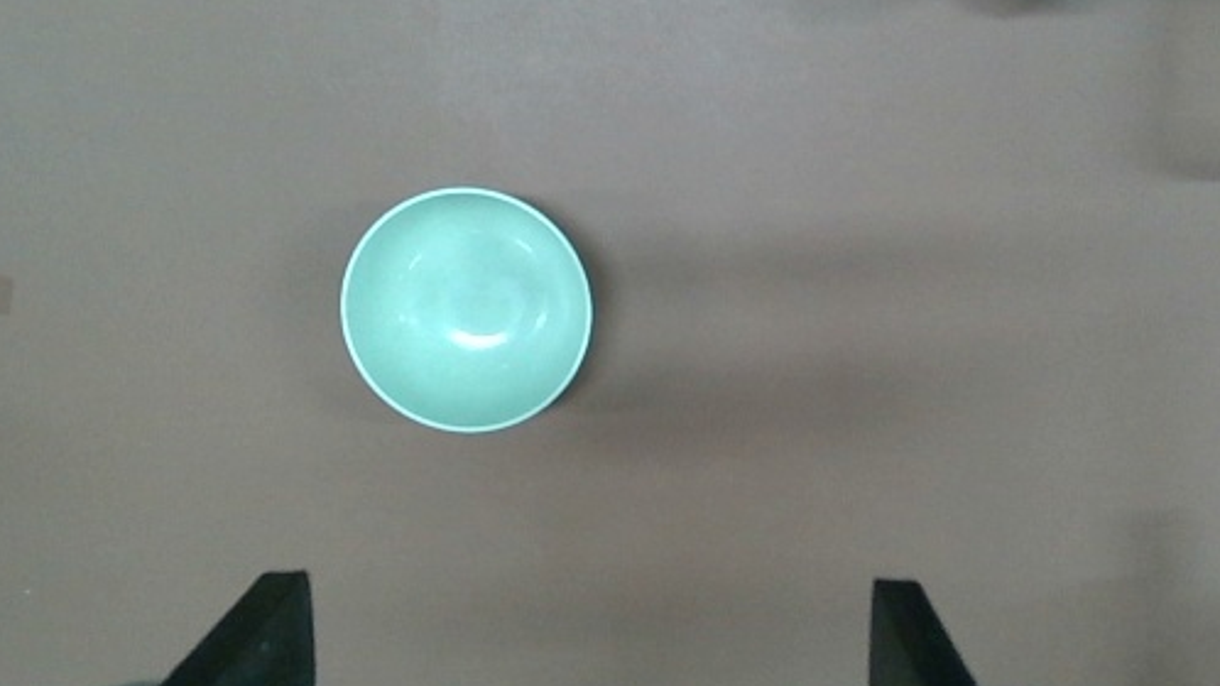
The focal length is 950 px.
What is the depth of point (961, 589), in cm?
59.4
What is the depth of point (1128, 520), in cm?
58.7
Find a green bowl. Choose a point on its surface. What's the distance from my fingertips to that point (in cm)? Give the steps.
Where the fingertips would meet: pixel (600, 598), depth: about 16.4 cm
Green bowl: pixel (464, 292), depth: about 55.4 cm
Ahead = object depth - fingertip depth = 55.4 - 16.4 = 39.0 cm
Right of the fingertips: about -10.5 cm
Down from the fingertips: about -3.7 cm
Total distance = sqrt(ahead^2 + right^2 + down^2) = sqrt(39.0^2 + (-10.5)^2 + (-3.7)^2) = 40.6 cm
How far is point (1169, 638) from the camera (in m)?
0.60
